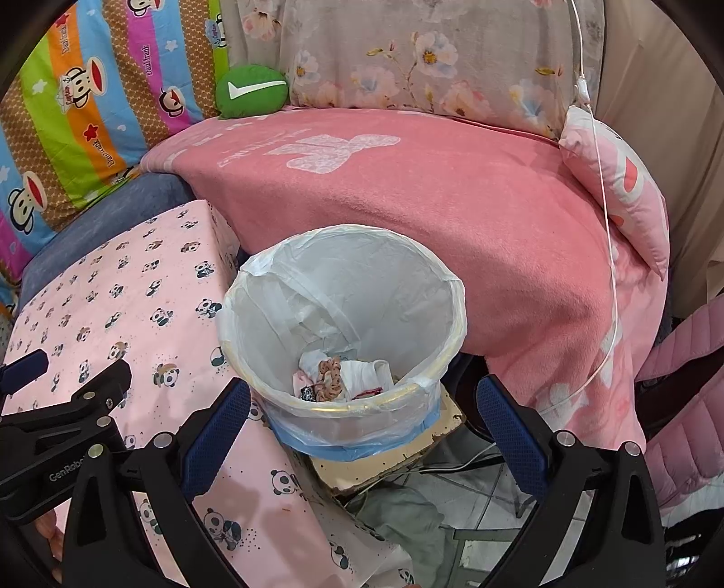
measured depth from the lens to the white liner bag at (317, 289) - 0.391 metres
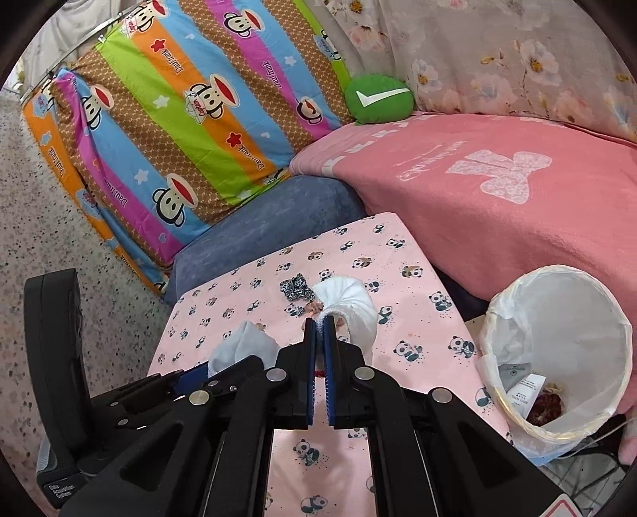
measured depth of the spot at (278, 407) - 0.068 metres
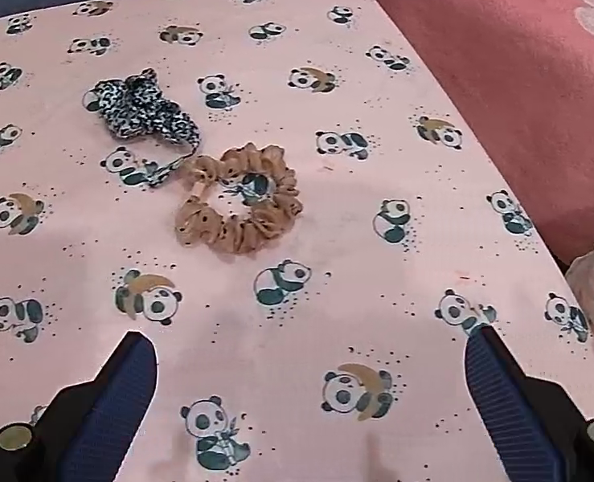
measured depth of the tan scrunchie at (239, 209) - 0.284 metres
